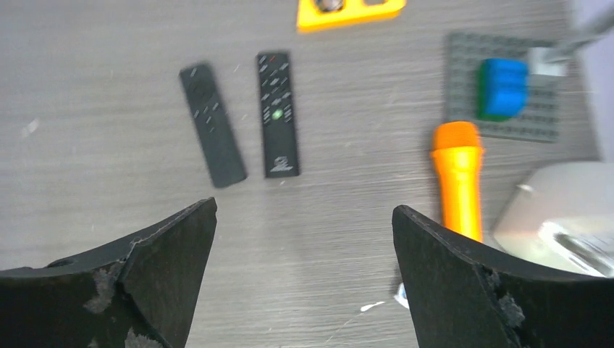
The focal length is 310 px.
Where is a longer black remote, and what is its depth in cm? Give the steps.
Location: (212, 124)
Edges: (194, 65), (231, 184)
Span in the image = sqrt((231 - 194)^2 + (184 - 65)^2) = 125 px
Real span ≈ 15.0 cm
Distance = focal length * real span / span in the image = 310 * 15.0 / 125 = 37.2 cm
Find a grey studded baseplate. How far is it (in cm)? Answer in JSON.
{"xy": [465, 80], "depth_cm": 36.8}
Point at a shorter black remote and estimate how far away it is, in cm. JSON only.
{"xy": [278, 113], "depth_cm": 35.8}
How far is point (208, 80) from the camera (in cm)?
36.7
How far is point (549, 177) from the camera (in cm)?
32.3
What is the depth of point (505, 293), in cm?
6.5
